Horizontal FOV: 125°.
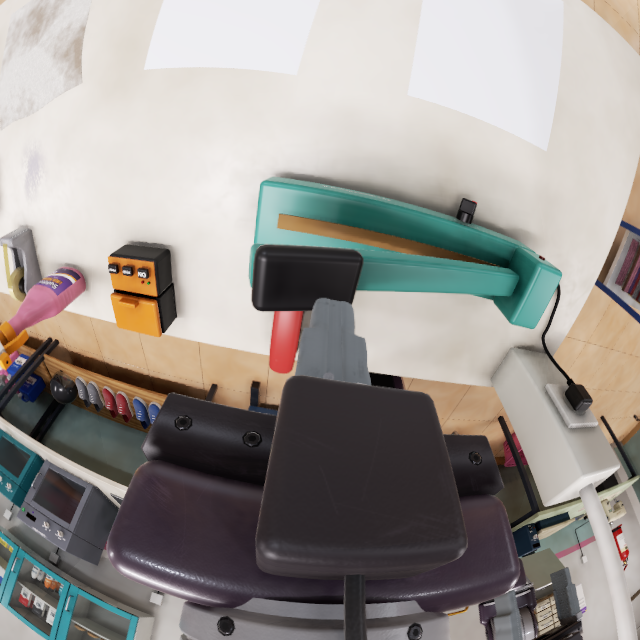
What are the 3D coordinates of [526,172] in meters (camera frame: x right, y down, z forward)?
(0.264, -0.189, 0.275)

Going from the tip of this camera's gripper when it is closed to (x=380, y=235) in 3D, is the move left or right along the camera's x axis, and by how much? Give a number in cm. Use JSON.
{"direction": "right", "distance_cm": 5.7}

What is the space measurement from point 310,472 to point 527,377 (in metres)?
0.46

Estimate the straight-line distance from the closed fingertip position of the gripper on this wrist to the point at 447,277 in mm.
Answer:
133

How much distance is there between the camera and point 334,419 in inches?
1.88

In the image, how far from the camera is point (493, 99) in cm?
23.1

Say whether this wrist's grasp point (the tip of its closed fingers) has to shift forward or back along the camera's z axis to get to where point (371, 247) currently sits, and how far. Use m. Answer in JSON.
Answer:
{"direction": "forward", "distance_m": 0.142}

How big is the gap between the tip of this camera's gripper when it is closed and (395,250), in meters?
0.17

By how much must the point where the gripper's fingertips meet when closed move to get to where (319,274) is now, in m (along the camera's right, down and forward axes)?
(-0.006, -0.029, 0.018)

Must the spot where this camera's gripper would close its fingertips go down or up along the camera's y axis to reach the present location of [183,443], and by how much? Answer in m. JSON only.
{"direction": "down", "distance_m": 0.028}

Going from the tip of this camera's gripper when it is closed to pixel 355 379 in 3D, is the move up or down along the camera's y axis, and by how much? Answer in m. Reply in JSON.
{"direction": "down", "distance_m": 0.020}

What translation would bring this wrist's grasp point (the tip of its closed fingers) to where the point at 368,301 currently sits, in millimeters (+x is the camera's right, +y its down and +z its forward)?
(61, -26, 235)

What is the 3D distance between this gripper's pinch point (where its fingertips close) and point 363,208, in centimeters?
16.9

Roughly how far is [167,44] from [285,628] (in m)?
0.46

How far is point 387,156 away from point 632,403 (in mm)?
4030

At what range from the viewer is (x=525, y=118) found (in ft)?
0.77

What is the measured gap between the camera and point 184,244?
0.36 m

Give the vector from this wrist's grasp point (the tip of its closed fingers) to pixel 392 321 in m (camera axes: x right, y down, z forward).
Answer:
(0.098, 0.001, 0.251)

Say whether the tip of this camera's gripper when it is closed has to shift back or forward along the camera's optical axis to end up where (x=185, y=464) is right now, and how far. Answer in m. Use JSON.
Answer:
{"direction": "back", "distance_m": 0.103}

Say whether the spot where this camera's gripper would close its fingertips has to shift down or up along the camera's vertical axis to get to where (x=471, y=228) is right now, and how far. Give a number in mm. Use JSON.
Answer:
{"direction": "up", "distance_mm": 102}
